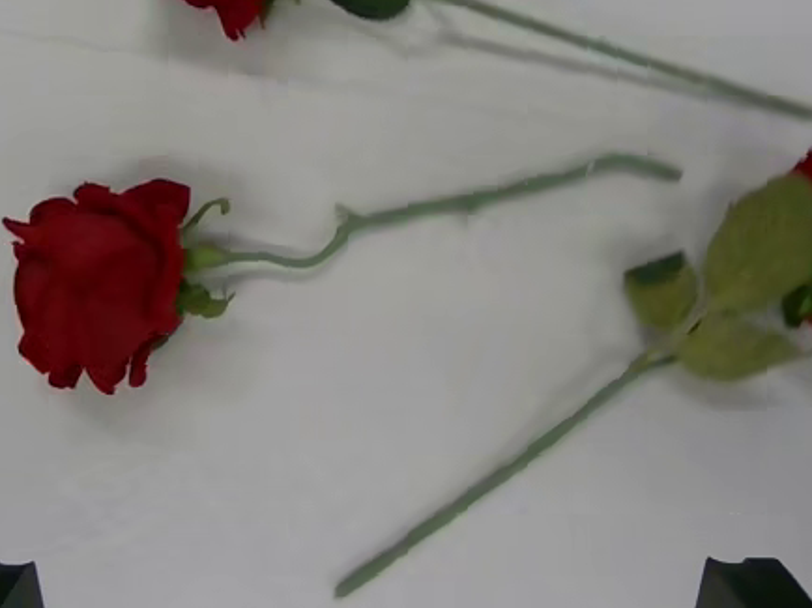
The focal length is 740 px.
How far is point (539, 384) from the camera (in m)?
0.339
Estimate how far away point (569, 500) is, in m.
0.334
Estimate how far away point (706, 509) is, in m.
0.339
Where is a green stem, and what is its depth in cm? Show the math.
Position in the image: (648, 361)
Endpoints: (336, 592), (657, 357)
Apparent size = sqrt((657 - 336)^2 + (592 - 357)^2) = 398 px
Actual size: about 18.1 cm
Distance = focal length * actual size / apparent size = 740 * 18.1 / 398 = 33.7 cm
